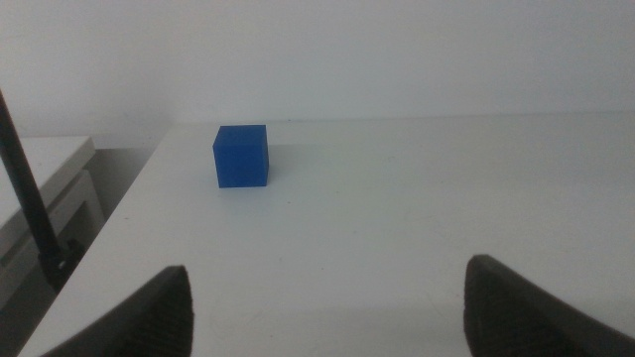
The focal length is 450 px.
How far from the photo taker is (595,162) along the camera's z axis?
20.31 inches

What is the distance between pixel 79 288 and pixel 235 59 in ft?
1.191

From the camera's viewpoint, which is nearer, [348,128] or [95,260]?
[95,260]

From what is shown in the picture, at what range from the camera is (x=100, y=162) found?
694 millimetres

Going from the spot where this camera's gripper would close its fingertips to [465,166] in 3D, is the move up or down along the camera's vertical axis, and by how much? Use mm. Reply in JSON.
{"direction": "up", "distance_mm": 45}

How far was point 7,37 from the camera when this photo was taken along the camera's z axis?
599 millimetres

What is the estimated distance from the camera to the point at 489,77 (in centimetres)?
62.1

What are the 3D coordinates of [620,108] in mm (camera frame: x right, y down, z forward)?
(422, -102, 638)

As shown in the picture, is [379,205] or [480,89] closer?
[379,205]

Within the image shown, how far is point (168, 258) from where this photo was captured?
39.3 cm

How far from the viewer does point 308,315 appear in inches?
13.00

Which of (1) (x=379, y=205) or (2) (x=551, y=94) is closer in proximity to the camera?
(1) (x=379, y=205)

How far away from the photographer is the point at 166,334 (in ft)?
0.326

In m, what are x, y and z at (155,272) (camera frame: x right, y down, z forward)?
(-0.140, 0.077, 0.377)

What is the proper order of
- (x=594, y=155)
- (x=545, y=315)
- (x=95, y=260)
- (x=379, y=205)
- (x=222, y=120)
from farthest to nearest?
(x=222, y=120) → (x=594, y=155) → (x=379, y=205) → (x=95, y=260) → (x=545, y=315)

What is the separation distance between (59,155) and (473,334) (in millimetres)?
613

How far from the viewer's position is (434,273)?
365 millimetres

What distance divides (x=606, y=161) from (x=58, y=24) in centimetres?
69.9

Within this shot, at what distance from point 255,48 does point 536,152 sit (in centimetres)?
38.1

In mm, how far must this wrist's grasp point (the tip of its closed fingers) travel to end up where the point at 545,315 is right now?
51

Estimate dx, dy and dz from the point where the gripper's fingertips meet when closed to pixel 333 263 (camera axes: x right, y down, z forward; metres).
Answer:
(0.006, 0.041, 0.260)

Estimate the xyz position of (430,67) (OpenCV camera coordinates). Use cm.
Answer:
(14.7, -15.4, 61.5)

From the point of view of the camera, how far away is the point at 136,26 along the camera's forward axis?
59.1 centimetres

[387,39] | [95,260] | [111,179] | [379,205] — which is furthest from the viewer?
[111,179]

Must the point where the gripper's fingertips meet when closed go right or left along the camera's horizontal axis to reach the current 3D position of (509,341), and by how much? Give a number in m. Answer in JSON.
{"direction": "right", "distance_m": 0.036}

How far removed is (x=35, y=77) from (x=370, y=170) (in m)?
0.486
